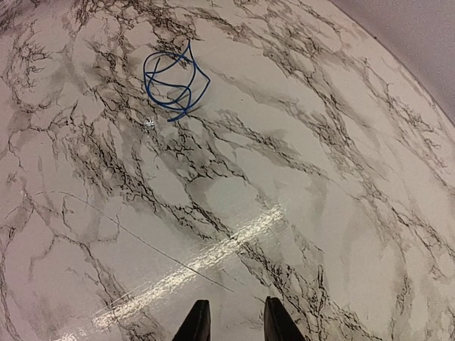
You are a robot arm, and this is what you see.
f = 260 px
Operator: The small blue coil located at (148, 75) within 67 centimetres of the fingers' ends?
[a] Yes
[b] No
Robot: a
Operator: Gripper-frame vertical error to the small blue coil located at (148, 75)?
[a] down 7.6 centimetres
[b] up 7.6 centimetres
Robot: b
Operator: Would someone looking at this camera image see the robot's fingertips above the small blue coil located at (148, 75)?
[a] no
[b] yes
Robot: a
